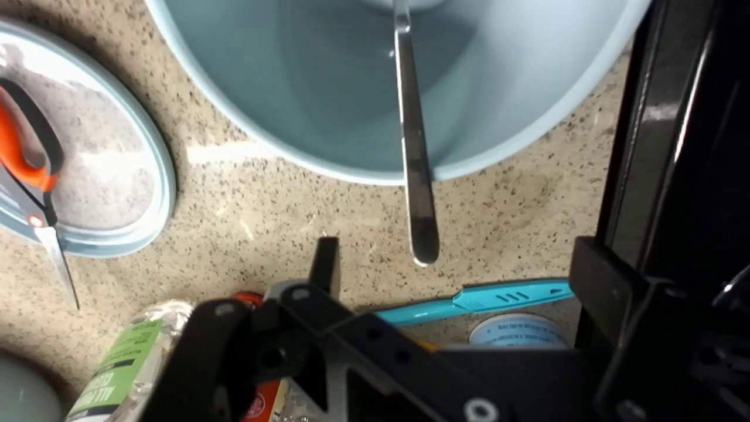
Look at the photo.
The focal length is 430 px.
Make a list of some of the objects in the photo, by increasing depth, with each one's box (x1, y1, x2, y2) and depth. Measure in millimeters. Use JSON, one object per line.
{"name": "silver metal utensil", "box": [393, 0, 439, 266], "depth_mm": 200}
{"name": "light blue bowl", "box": [147, 0, 649, 185], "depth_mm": 220}
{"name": "orange handled scissors", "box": [0, 78, 80, 309], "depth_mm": 316}
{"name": "clear lid", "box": [0, 16, 176, 257], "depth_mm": 333}
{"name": "green labeled bottle", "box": [64, 301, 193, 422], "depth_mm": 338}
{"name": "turquoise plastic knife", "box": [375, 278, 574, 326], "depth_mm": 347}
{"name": "white round container", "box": [469, 313, 569, 348], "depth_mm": 354}

